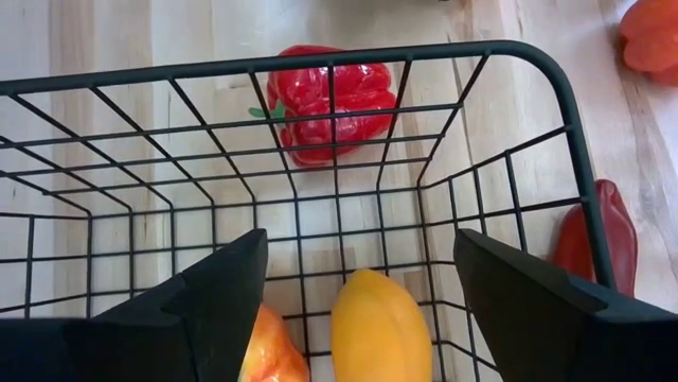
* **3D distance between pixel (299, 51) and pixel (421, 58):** 0.086 m.
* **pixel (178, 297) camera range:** 0.063 m.
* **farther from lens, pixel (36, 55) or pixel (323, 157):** Pixel (36, 55).
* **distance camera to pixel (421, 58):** 0.120 m.
